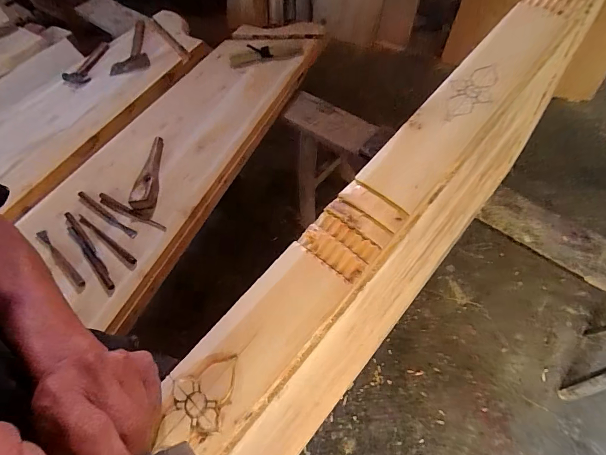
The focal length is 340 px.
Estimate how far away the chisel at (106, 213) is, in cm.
98.3
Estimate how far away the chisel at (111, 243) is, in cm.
93.9
